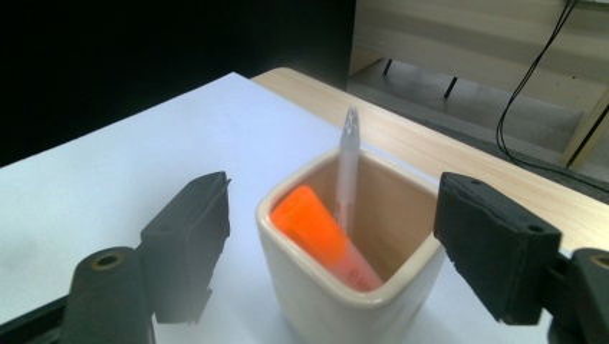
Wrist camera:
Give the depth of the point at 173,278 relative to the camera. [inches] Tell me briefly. That's 2.7in.
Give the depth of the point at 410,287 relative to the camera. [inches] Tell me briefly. That's 5.0in.
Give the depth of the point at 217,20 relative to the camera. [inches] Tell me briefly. That's 33.8in.
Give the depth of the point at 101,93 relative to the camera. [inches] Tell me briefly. That's 28.6in.
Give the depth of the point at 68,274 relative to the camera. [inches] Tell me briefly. That's 10.2in.
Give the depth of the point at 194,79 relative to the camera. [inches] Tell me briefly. That's 34.6in.
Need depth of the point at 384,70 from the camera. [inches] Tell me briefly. Estimated at 78.8in.
